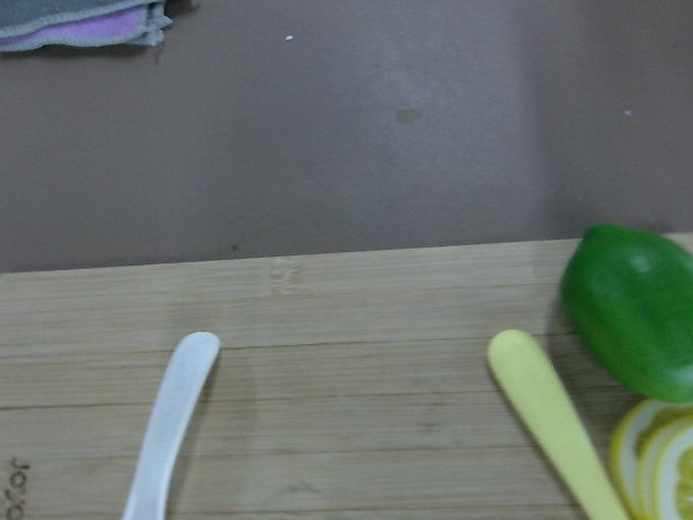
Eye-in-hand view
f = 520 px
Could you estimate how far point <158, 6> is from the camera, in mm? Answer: About 295 millimeters
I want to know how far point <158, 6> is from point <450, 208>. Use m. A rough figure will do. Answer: About 0.20 meters
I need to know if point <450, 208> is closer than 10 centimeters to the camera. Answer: No
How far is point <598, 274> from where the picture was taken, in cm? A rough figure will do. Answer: About 19 centimeters
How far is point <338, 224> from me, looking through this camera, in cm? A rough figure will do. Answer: About 26 centimeters
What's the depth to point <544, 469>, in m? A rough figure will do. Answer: About 0.21 meters
